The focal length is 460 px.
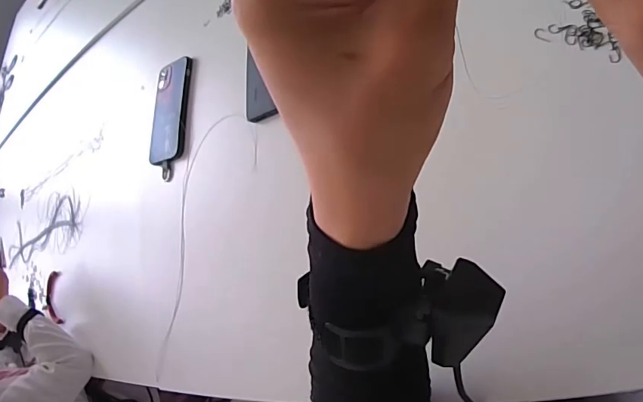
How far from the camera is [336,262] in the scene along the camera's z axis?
20.1 centimetres

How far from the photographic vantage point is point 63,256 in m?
0.781

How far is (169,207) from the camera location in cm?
56.2

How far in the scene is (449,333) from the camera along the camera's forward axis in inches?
9.01

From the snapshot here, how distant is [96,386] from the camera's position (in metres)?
0.820

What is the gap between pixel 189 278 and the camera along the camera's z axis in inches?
20.85

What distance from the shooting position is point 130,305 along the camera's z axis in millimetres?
608
